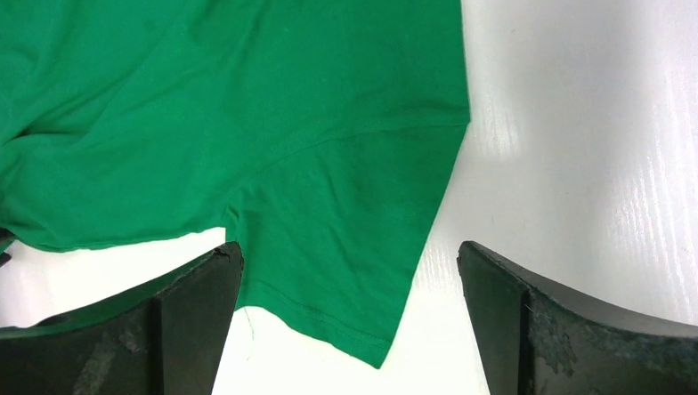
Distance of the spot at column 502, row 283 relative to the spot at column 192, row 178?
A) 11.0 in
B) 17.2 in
A)
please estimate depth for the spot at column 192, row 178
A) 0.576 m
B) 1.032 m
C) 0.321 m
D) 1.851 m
C)
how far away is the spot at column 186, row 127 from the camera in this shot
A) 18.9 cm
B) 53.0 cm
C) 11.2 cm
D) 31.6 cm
D)
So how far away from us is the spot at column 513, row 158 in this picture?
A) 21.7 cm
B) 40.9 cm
A)
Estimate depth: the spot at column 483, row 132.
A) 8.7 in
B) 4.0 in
A)
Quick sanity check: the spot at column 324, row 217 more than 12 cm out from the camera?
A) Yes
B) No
A)
